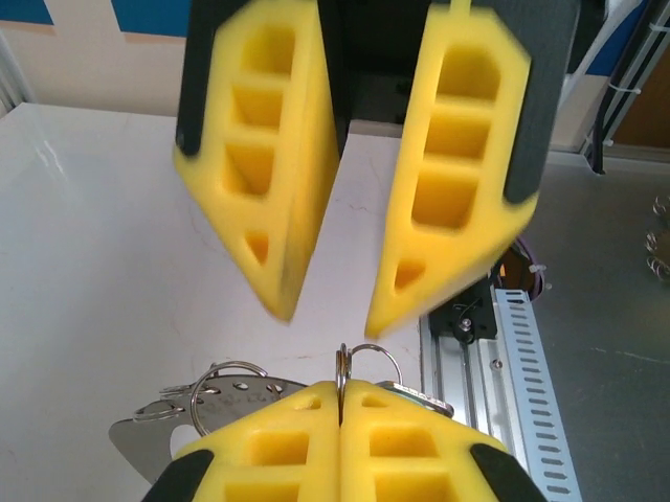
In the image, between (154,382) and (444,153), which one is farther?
(154,382)

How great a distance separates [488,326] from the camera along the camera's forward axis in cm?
43.8

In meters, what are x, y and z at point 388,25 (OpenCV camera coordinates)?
(0.013, -0.056, 0.102)

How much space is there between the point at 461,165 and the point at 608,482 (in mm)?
405

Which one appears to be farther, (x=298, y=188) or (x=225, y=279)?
(x=225, y=279)

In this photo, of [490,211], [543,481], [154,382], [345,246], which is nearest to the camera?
[490,211]

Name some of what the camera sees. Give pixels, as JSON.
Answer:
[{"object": "flat metal tag", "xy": [236, 403]}]

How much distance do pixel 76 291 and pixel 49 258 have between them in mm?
70

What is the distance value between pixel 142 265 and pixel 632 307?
579mm

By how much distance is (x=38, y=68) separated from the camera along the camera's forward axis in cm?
71.8

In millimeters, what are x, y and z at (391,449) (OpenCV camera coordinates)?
(10, 35, 73)

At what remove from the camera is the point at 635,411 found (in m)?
0.391

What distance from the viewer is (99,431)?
358 millimetres

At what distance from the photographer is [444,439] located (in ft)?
0.216

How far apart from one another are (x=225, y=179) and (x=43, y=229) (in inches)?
22.23

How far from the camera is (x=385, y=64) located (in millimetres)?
116

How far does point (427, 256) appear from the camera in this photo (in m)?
0.076

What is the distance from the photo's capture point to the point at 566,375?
414 millimetres
